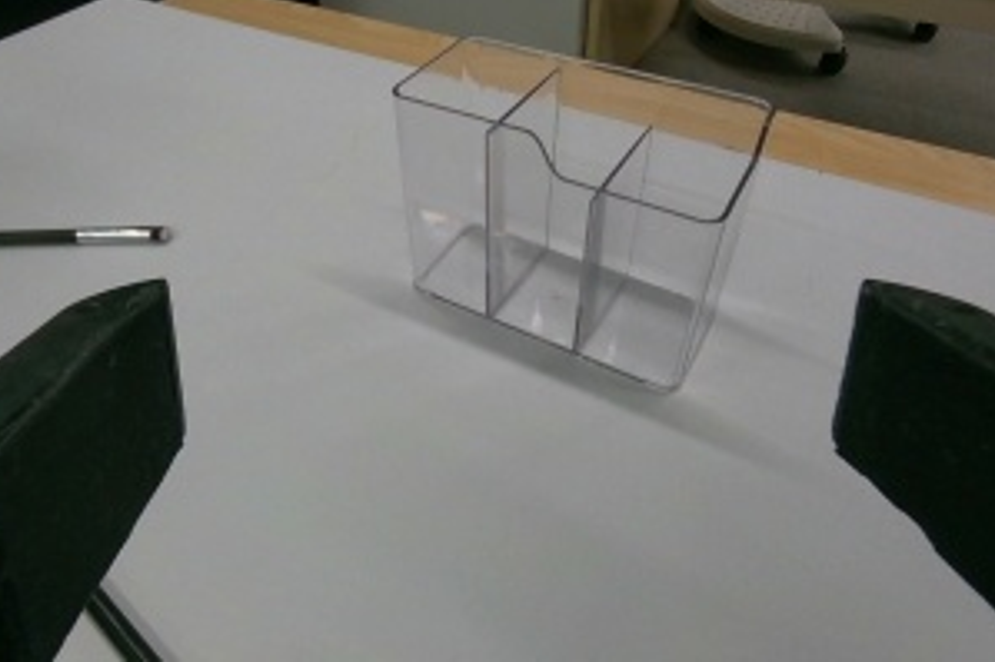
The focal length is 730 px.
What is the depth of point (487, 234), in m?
0.286
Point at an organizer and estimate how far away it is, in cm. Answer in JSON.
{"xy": [564, 134], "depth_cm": 31.0}
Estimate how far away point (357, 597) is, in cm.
22.9
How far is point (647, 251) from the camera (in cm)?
24.7
